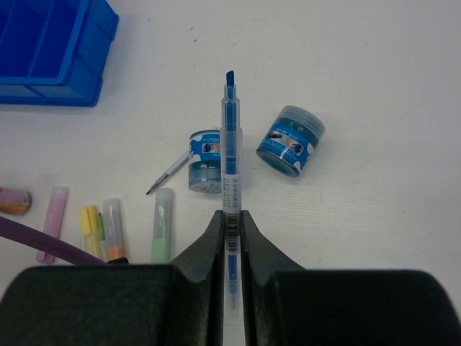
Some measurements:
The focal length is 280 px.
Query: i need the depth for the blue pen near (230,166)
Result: approximately 5.0 in
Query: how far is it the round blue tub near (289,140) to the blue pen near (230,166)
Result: approximately 8.9 in
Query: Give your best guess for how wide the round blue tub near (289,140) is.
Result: approximately 2.4 in
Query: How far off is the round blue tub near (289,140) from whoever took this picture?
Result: approximately 13.4 in
